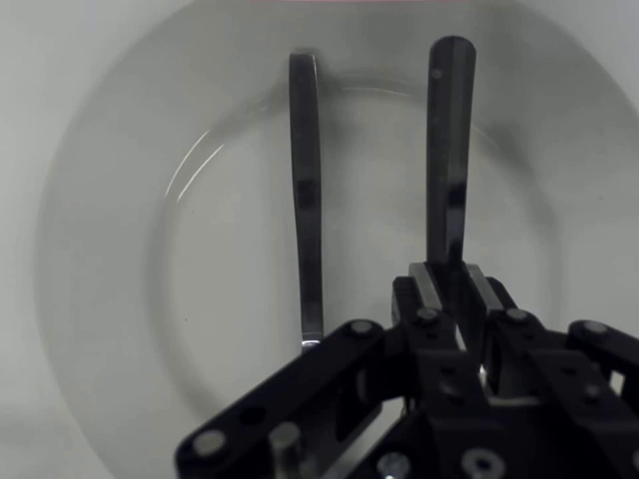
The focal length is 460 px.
* **the fork at (449, 132) z distance from camera:** 15.4 cm
* **depth at the white plate at (614, 200):** 17.3 cm
* **pixel (257, 285) distance from lens:** 20.6 cm
* **pixel (486, 400) z-depth:** 8.4 cm
* **pixel (149, 187) depth estimate:** 19.8 cm
